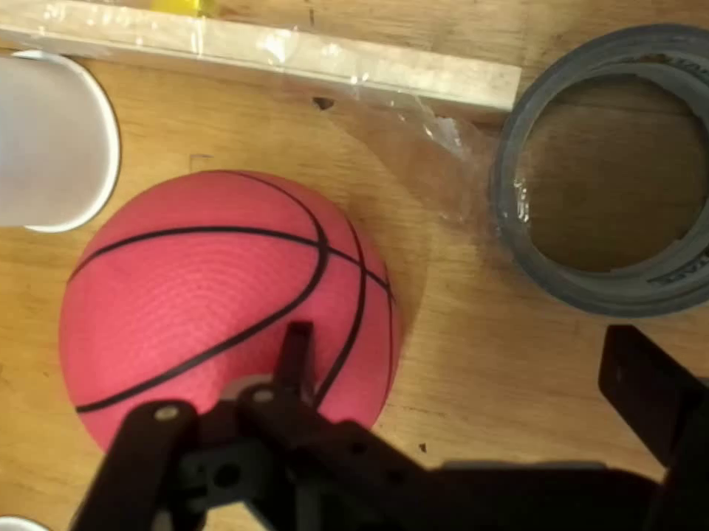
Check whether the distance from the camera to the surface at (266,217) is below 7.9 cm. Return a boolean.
false
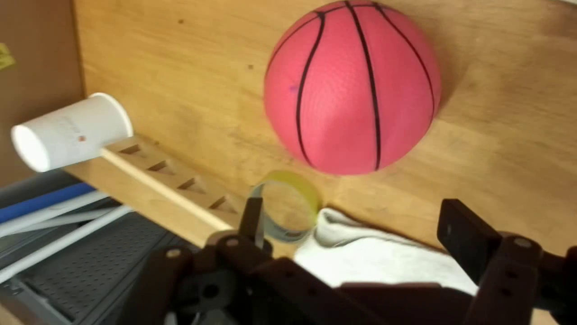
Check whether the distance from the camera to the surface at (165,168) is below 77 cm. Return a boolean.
true
